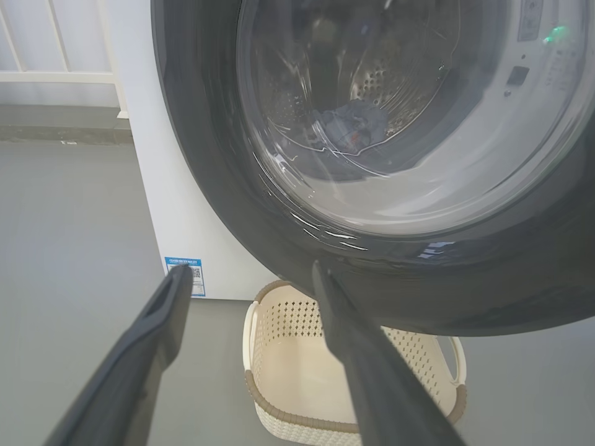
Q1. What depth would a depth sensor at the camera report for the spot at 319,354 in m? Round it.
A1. 0.55 metres.

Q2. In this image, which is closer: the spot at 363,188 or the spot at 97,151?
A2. The spot at 363,188.

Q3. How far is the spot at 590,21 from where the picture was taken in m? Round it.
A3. 0.34 metres.

